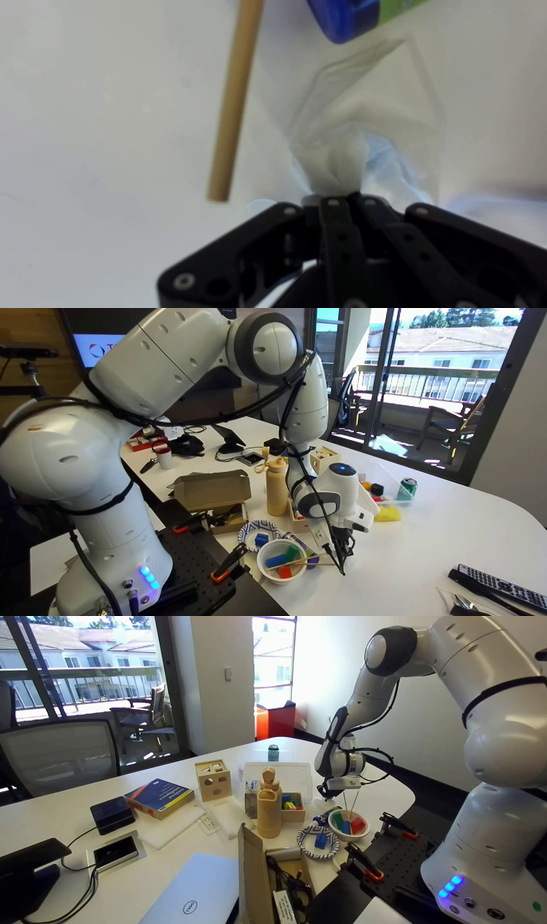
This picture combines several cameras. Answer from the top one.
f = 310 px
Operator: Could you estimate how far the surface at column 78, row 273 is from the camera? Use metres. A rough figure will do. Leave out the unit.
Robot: 0.20
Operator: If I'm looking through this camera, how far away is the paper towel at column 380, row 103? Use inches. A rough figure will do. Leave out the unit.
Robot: 6
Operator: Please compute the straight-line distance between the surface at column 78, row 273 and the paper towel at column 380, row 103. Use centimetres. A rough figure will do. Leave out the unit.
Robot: 21
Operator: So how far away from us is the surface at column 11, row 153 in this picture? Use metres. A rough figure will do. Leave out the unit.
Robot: 0.16
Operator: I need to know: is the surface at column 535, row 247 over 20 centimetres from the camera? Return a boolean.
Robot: false
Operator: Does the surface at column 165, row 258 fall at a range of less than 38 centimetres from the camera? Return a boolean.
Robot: true
